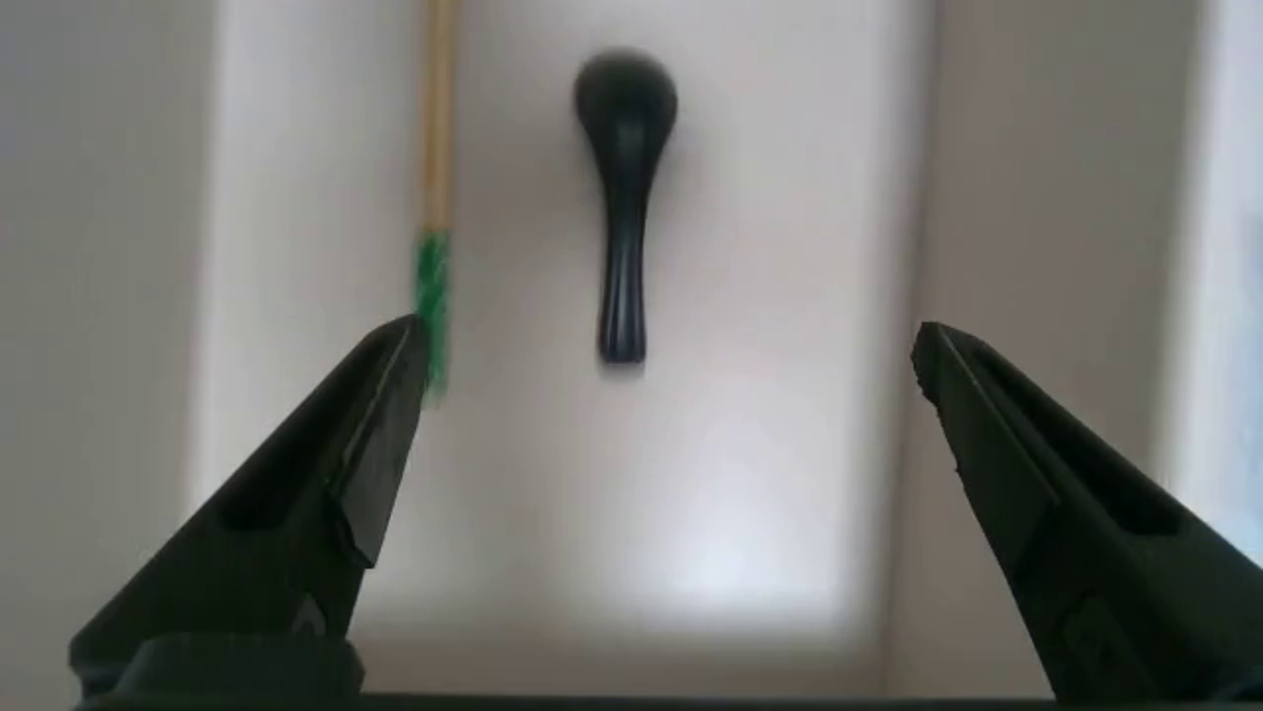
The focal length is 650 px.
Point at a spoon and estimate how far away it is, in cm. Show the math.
Position in the image: (624, 198)
Opposite edges: (626, 52), (626, 364)
Apparent size = 364 − 52 = 312 px
Real size ≈ 14.2 cm
Depth = focal length × real size ÷ apparent size = 650 × 14.2 ÷ 312 = 29.6 cm
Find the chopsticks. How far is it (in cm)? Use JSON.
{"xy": [435, 178], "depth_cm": 29.3}
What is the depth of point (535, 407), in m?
0.319
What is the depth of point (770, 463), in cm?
32.2
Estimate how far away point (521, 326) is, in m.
0.314
